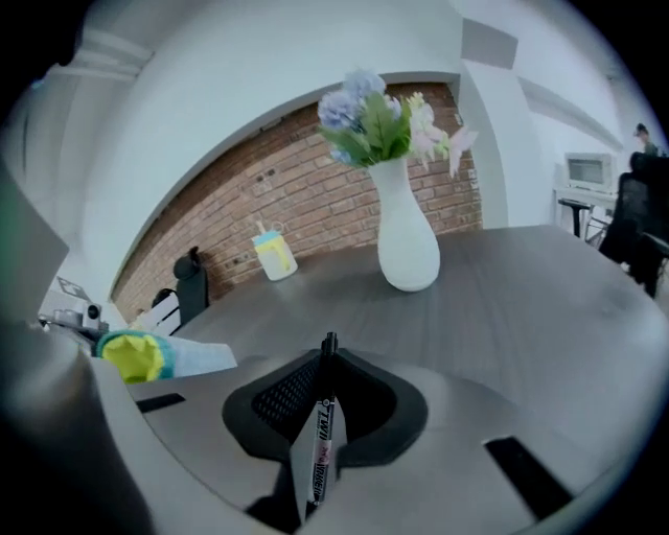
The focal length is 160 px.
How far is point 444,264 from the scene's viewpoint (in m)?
0.28

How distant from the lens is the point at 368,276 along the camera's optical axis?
0.35 metres

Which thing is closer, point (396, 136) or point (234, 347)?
point (396, 136)

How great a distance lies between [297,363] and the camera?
8.7 cm

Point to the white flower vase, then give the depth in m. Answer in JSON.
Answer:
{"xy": [406, 246], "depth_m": 0.222}

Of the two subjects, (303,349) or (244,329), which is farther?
(244,329)

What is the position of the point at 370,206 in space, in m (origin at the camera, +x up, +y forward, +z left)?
(0.334, 0.748, -0.206)

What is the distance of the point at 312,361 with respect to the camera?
3.62 inches

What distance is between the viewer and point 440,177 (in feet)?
2.10

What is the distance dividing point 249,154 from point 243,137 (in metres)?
0.10

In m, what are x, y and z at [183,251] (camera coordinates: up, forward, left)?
(0.160, 0.938, 1.113)

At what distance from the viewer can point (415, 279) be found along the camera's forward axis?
9.16 inches

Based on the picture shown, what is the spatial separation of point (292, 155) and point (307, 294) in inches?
28.03

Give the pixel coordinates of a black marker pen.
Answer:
(320, 434)

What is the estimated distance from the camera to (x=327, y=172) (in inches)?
27.48

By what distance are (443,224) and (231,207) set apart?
1.21m

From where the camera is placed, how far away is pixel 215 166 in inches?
27.21

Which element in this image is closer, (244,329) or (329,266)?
(244,329)

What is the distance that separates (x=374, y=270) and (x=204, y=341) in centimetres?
48.3
